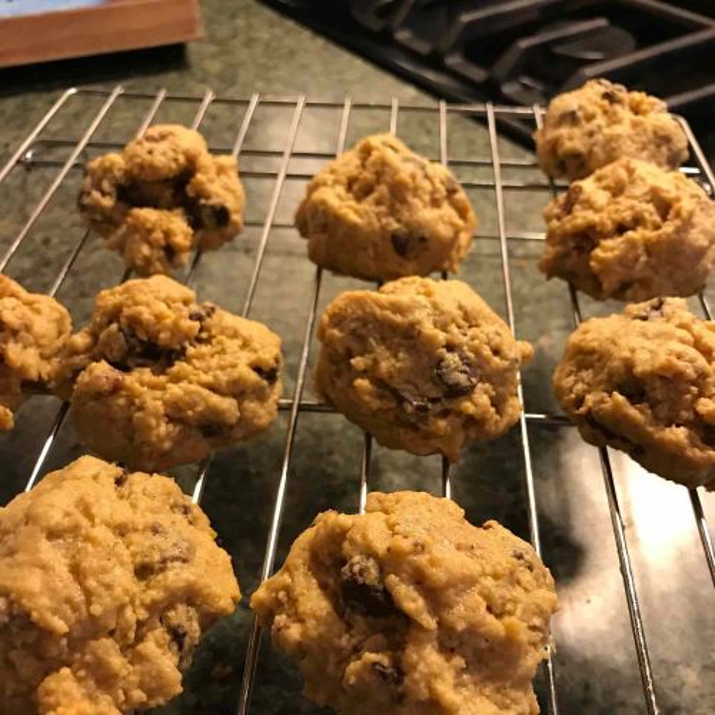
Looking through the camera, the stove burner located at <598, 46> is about 92 centimetres away.
